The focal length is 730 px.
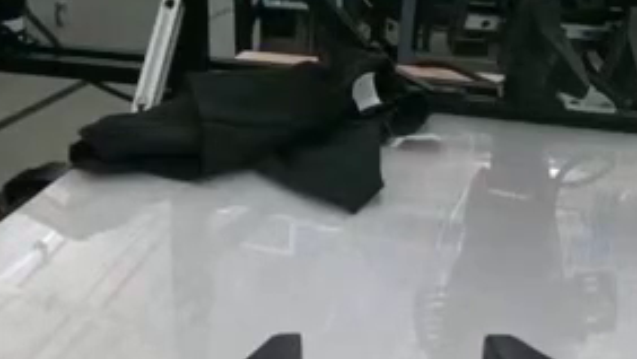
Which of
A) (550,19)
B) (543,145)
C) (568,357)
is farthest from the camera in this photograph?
(543,145)

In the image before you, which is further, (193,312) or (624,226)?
(624,226)

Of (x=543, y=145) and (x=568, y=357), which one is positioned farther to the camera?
(x=543, y=145)

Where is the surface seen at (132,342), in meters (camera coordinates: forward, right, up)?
(0.399, -0.102, -0.089)

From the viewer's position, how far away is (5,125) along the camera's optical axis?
2.852 metres

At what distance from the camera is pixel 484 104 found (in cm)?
77.4

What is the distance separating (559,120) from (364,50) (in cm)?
22.0

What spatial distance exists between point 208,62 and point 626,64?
444mm

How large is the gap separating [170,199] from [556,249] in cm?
29.0

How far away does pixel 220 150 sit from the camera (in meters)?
0.614

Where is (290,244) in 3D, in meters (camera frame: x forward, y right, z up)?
(0.511, -0.019, -0.046)

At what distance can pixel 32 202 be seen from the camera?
55.0 cm

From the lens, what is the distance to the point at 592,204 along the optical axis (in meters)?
0.595

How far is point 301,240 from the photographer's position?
51.8 cm

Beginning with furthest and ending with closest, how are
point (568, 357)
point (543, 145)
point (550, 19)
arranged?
1. point (543, 145)
2. point (550, 19)
3. point (568, 357)

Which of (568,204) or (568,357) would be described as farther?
(568,204)

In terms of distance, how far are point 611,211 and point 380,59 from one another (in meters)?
0.250

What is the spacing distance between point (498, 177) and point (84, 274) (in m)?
0.356

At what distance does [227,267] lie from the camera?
0.479 meters

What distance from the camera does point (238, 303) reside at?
43.9 centimetres

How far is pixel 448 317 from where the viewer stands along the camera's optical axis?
0.436m

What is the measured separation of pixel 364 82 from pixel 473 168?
4.86 inches

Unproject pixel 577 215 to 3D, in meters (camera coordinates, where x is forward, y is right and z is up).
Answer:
(0.575, 0.202, -0.029)
